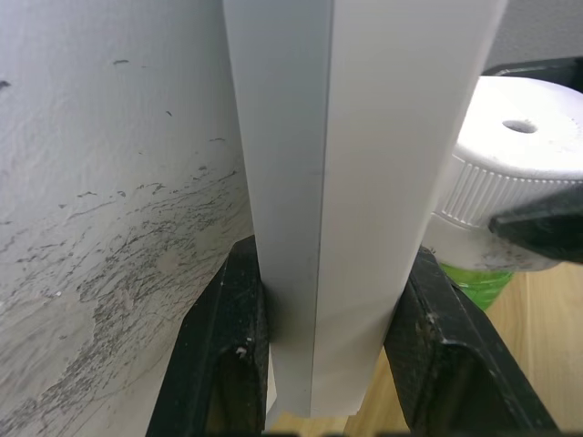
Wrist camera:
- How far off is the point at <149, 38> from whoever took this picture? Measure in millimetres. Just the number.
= 76
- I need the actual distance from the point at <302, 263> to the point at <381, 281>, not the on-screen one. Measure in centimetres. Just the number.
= 1.4
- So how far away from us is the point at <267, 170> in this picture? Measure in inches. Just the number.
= 2.2
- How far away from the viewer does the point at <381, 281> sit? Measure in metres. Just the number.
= 0.064
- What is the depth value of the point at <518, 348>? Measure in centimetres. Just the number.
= 32.9
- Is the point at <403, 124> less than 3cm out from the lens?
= No.
